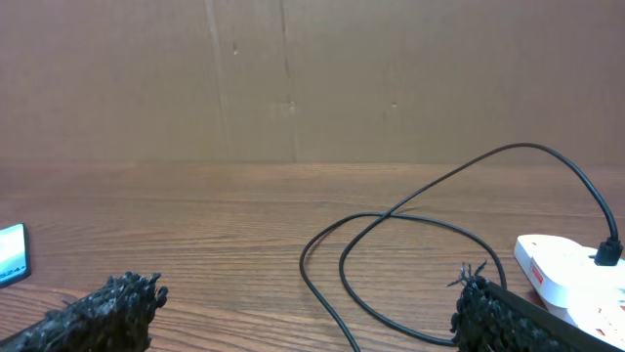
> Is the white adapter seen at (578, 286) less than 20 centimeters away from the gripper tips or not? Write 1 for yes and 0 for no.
0
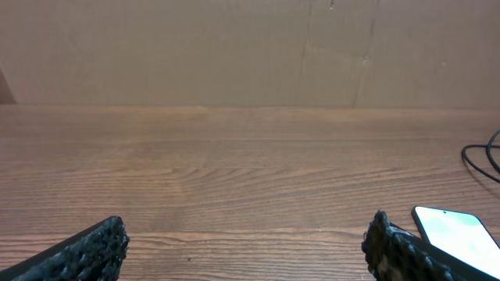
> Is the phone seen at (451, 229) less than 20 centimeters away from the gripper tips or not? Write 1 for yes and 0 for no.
0
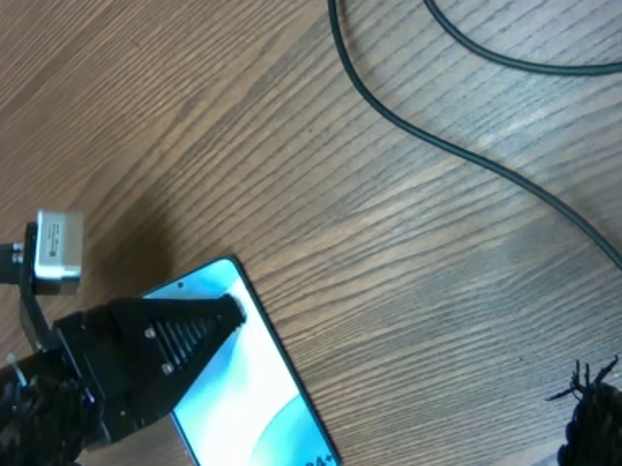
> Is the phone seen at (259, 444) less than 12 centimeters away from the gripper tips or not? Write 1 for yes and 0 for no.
0
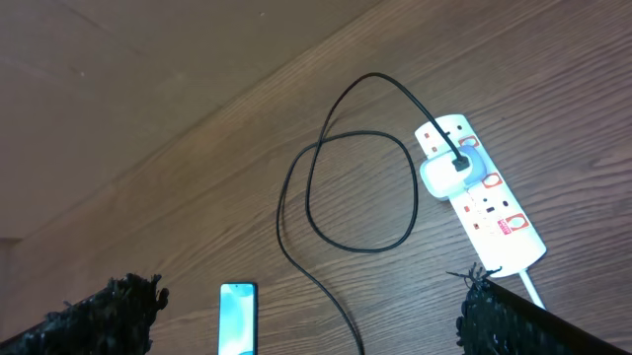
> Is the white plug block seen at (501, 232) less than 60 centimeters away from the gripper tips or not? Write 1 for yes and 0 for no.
1
